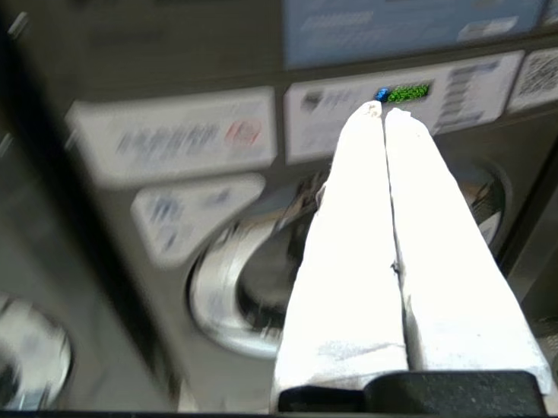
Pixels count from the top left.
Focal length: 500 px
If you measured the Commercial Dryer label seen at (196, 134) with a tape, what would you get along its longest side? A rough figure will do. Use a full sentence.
End to end, the Commercial Dryer label seen at (196, 134) spans about 199 millimeters.

